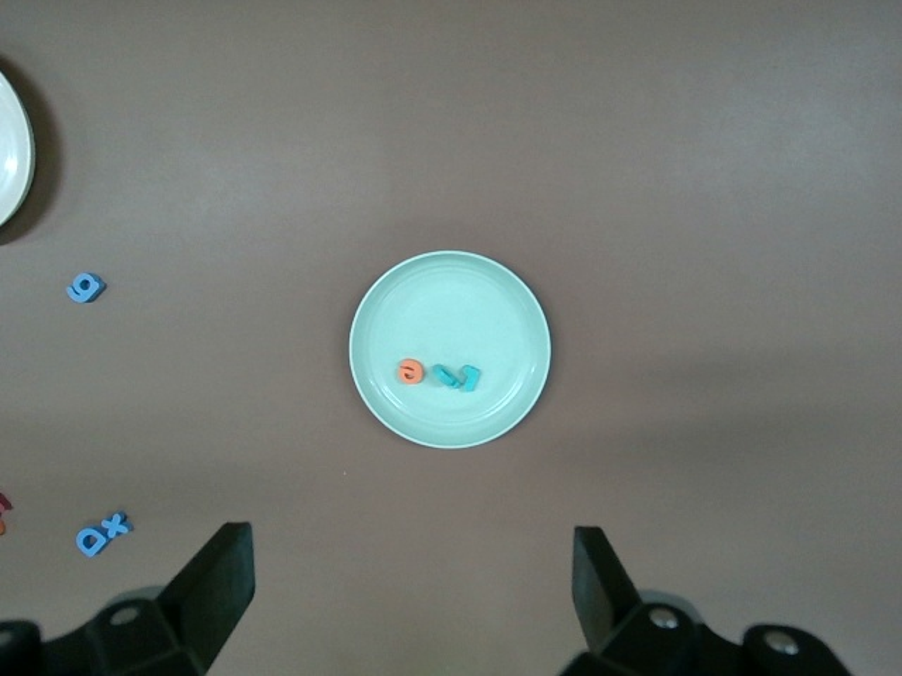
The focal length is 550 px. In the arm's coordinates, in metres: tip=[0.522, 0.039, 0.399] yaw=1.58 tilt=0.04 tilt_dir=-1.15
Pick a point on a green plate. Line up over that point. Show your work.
Green plate: pixel (448, 309)
Going straight down, the gripper lands at: (455, 346)
Error right in the picture ≈ -0.007 m
Error up in the picture ≈ 0.039 m
Picture right, in the arm's axes = (cos(yaw), sin(yaw)) = (cos(1.58), sin(1.58)) = (-0.009, 1.000)
Picture up, in the arm's axes = (-sin(yaw), cos(yaw)) = (-1.000, -0.009)
Move = error right × picture right + error up × picture up = -0.007 × (-0.009, 1.000) + 0.039 × (-1.000, -0.009) = (-0.039, -0.007) m
New position = tip + move = (0.522, 0.039) + (-0.039, -0.007) = (0.483, 0.032) m
Length of the move = √((-0.039)² + (-0.007)²) = 0.040 m
Lined up before the move (within 0.02 m)? 0.040 ≥ 0.02, so no
